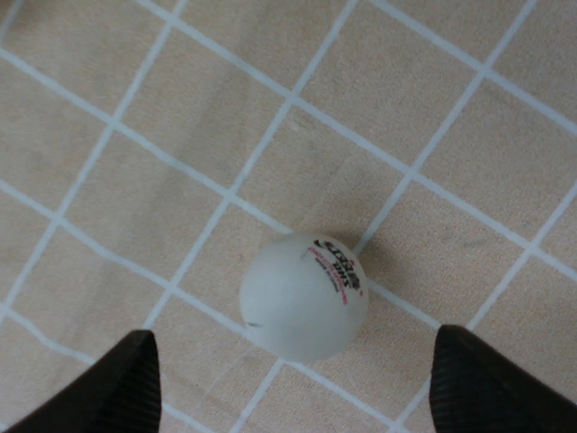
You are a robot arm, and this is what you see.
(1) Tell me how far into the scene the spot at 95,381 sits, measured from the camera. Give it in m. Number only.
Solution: 0.092
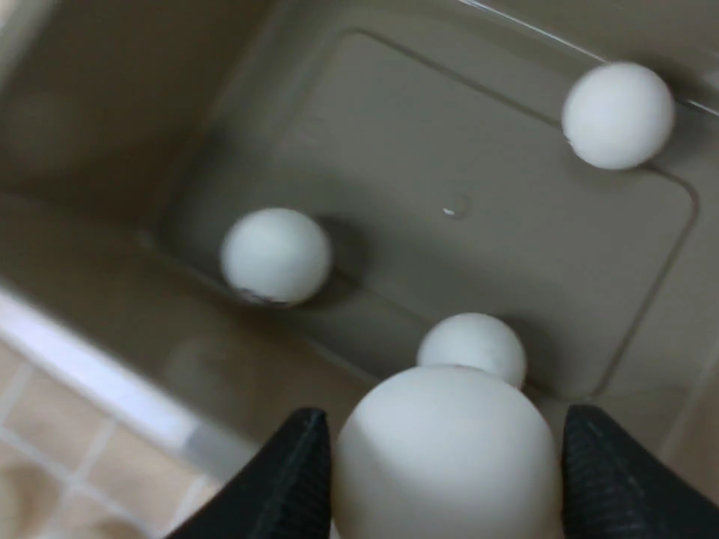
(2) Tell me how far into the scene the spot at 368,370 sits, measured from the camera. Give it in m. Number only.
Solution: 0.267
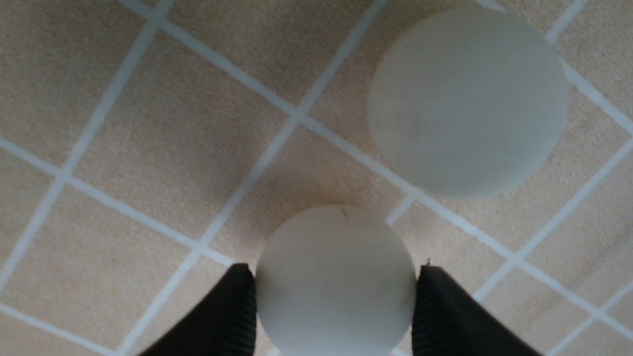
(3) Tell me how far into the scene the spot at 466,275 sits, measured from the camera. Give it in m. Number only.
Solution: 0.142
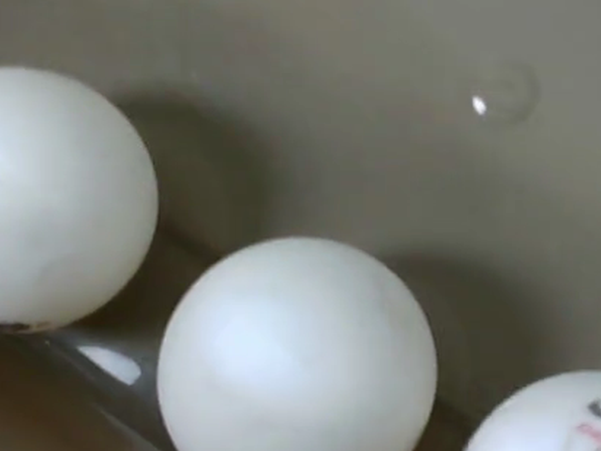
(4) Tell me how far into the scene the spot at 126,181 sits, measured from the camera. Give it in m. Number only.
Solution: 0.202
